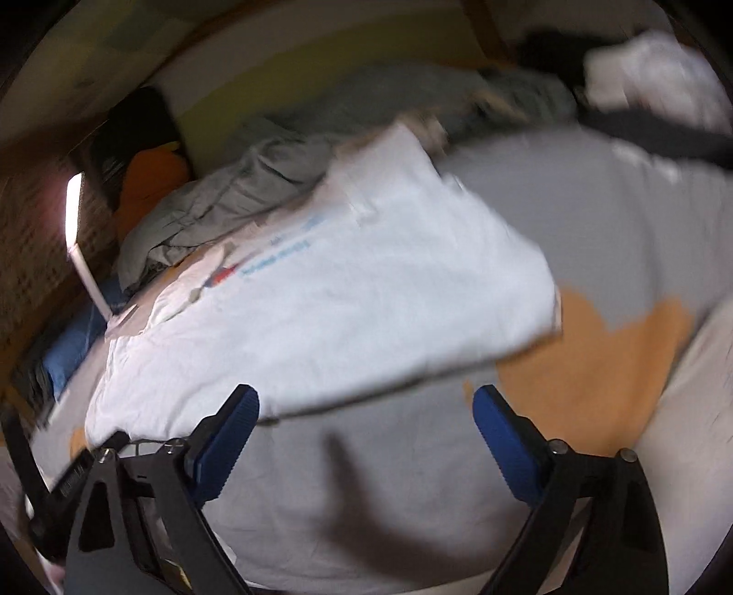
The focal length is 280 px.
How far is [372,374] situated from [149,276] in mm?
935

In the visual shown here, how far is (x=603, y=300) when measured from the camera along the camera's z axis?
0.119 meters

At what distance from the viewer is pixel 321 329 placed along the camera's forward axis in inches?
7.09

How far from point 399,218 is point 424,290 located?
118 mm

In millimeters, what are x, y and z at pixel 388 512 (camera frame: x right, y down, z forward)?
(10, 91, 102)

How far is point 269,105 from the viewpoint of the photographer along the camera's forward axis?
906 millimetres

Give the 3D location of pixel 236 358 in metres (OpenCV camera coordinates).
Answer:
(-0.098, 0.037, 0.195)

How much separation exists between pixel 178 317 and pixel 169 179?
98.2cm

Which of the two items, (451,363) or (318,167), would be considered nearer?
(451,363)

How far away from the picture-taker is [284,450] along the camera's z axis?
0.143 metres

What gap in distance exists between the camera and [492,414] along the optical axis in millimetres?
92

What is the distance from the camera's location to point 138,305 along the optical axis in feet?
1.835

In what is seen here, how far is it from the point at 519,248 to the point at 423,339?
0.080m

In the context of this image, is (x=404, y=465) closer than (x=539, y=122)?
Yes

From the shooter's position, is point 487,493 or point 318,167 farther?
point 318,167

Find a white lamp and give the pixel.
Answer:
[72,229]

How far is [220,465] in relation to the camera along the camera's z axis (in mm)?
72

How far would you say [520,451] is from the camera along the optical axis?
6.9cm
